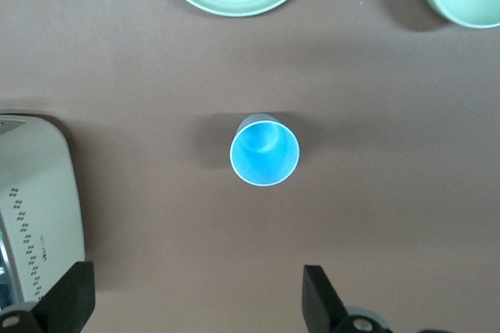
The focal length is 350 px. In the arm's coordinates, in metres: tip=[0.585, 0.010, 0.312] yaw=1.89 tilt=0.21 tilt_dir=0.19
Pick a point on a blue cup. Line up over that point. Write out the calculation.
Blue cup: pixel (265, 154)
Where the gripper would land: (219, 127)
Error right in the image: about 0.059 m
Error up in the image: about -0.035 m
Image right, in the arm's axes = (cos(yaw), sin(yaw)) = (cos(1.89), sin(1.89)) = (-0.314, 0.949)
Image up, in the arm's axes = (-sin(yaw), cos(yaw)) = (-0.949, -0.314)
Move = error right * image right + error up * image up = 0.059 * (-0.314, 0.949) + (-0.035) * (-0.949, -0.314) = (0.015, 0.067) m
New position = tip + move = (0.585, 0.010) + (0.015, 0.067) = (0.600, 0.077) m
Distance to move = sqrt(0.015^2 + 0.067^2) = 0.069 m
Lined up before moving (within 0.02 m)? 0.069 >= 0.02, so no
